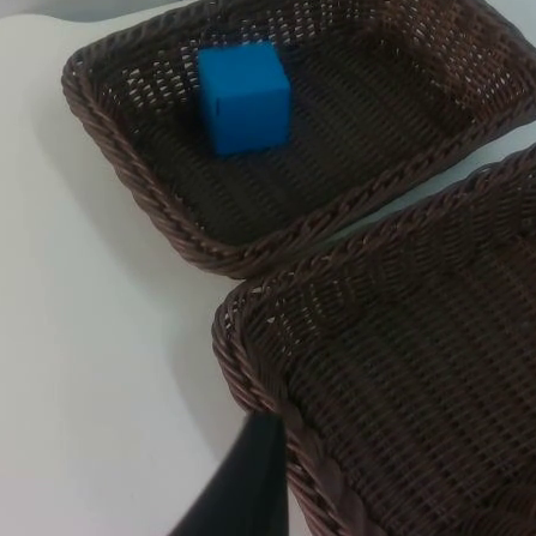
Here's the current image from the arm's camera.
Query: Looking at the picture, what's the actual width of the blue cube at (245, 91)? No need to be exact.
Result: I'd put it at 6 cm.
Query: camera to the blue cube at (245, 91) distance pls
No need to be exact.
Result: 46 cm or so.
